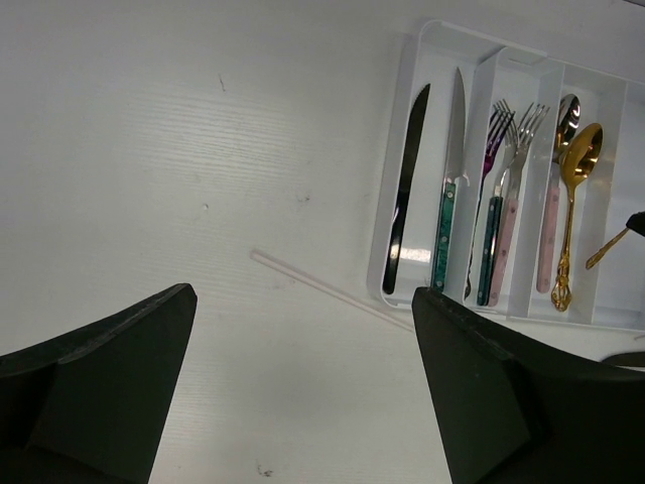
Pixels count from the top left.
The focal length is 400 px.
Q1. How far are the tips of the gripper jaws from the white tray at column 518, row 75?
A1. About 16 in straight-line.

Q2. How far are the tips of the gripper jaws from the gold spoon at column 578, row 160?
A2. About 16 in straight-line.

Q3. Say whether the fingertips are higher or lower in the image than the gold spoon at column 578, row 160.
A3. The fingertips are lower in the image.

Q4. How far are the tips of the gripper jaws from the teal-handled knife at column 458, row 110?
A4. About 13 in straight-line.

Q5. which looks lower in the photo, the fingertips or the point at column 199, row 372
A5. The point at column 199, row 372 is lower in the photo.

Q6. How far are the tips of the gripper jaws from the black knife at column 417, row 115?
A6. About 12 in straight-line.

